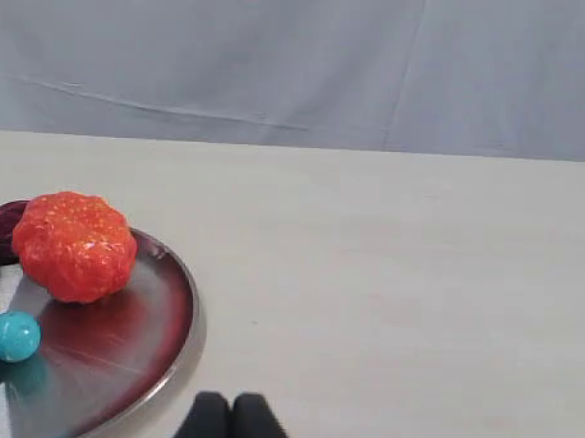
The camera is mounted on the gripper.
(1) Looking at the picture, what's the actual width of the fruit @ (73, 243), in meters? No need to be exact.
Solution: For the fruit @ (73, 243), the width is 0.08 m.
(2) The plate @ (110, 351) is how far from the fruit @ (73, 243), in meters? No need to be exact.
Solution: Straight-line distance, the fruit @ (73, 243) to the plate @ (110, 351): 0.07 m.
